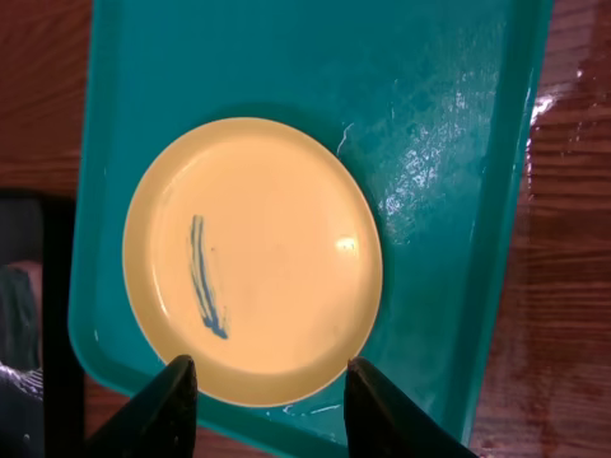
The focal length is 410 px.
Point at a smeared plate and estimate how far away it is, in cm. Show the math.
Location: (252, 260)
Edges: (252, 117), (252, 406)
Size in the image = 406 - 117 = 289 px
Actual size: about 18.9 cm
Depth = focal length * actual size / size in the image = 410 * 18.9 / 289 = 26.8 cm
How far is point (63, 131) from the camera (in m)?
0.352
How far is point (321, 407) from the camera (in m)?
0.268
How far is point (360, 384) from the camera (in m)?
0.080
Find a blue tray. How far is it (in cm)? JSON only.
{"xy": [444, 140], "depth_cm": 23.1}
